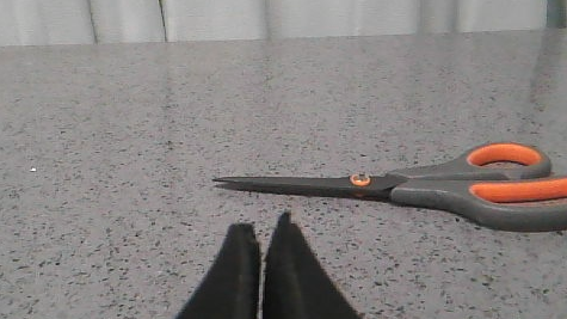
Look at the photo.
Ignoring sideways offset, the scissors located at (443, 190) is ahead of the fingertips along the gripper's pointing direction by 6.7 in.
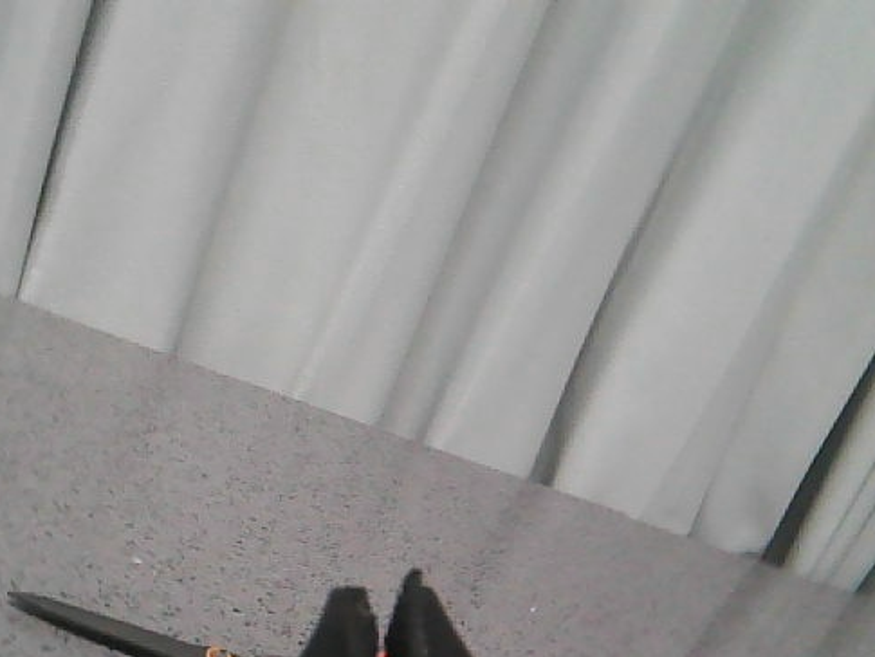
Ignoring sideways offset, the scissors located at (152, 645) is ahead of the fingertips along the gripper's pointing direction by 7.4 in.
